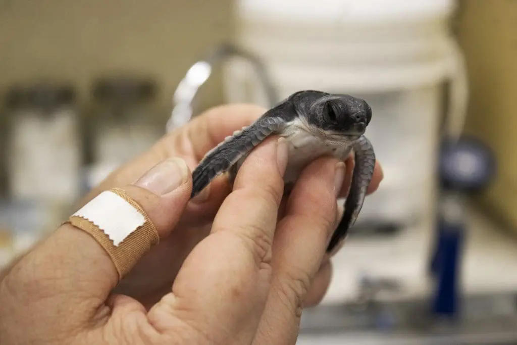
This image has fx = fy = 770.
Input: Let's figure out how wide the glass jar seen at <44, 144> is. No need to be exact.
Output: 9 cm
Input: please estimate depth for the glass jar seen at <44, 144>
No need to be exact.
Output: 97 cm
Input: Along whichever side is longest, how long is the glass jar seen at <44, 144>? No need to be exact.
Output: 15 cm
